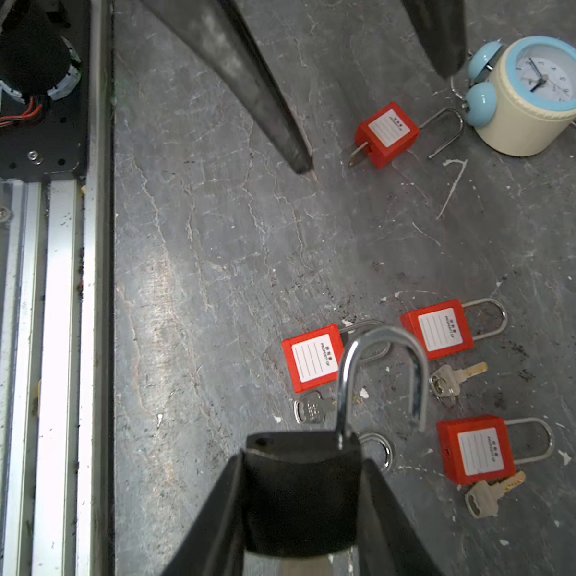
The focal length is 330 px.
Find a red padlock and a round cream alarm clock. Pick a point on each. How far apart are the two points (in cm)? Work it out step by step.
Red padlock: at (476, 452), depth ~ 24.0 cm
Round cream alarm clock: at (531, 80), depth ~ 28.8 cm
Offset across the image ~ 29.5 cm
Depth offset = 28.8 - 24.0 = 4.8 cm
Distance = sqrt(offset across the image**2 + depth offset**2) = sqrt(29.5**2 + 4.8**2) = 29.9 cm
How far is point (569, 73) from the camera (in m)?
0.28
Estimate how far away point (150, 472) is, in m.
0.24
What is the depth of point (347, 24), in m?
0.35
